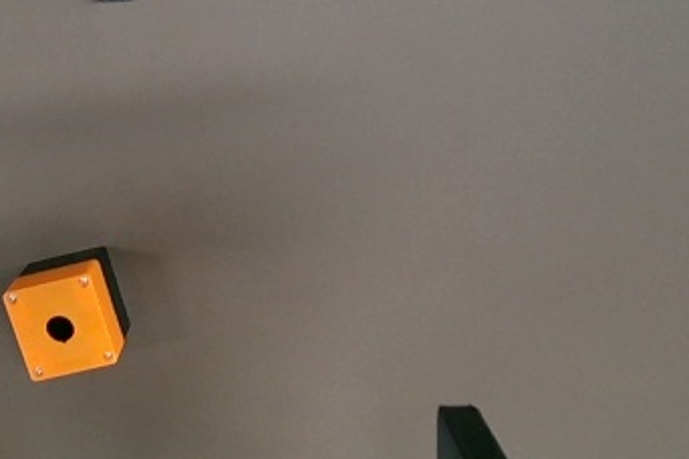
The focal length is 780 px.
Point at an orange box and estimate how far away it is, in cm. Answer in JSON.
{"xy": [65, 307], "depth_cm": 60.5}
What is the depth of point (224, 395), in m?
0.688
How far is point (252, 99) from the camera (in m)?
0.629
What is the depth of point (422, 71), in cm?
62.2
